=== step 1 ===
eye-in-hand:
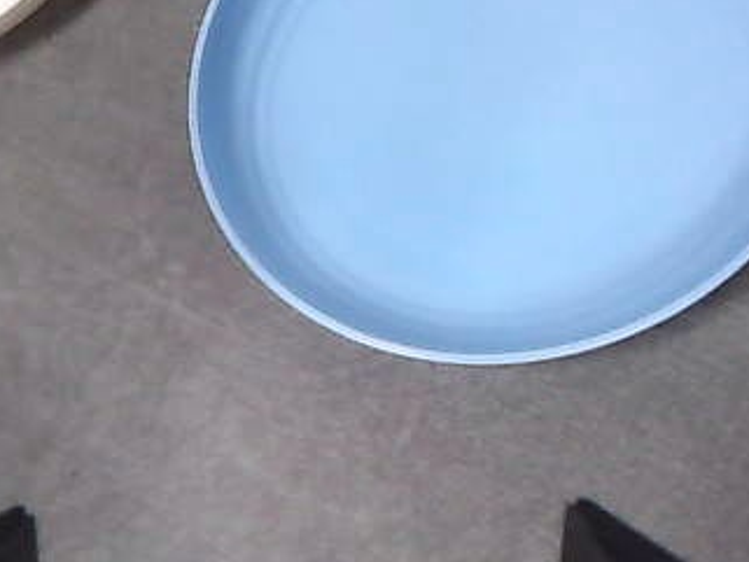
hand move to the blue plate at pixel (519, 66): 7.3 centimetres right, 1.4 centimetres up, 24.7 centimetres forward
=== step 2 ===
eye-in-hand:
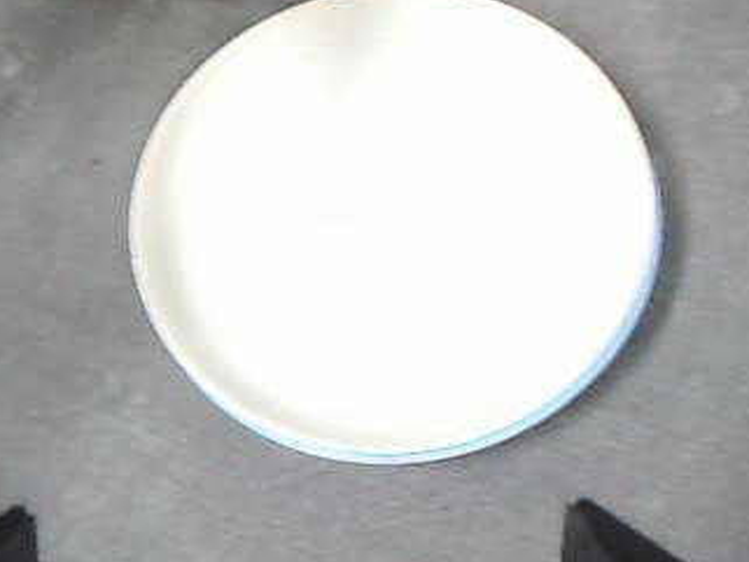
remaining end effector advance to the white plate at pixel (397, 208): 32.0 centimetres
